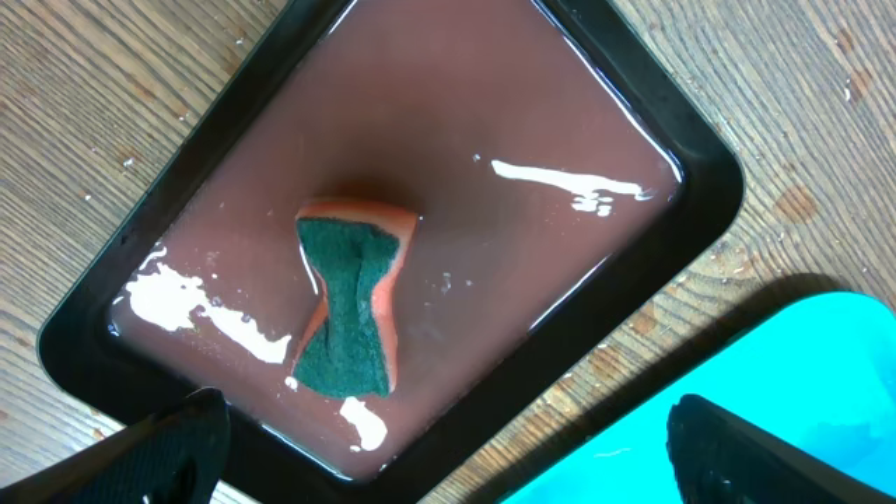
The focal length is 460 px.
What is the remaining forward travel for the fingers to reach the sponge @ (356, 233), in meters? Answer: 0.106 m.
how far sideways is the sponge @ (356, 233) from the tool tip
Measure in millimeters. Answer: Left by 39 mm.
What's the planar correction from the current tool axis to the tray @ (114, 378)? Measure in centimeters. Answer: Left by 16.1 cm and down by 7.7 cm.
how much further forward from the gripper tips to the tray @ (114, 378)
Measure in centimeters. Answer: 9.7 cm.
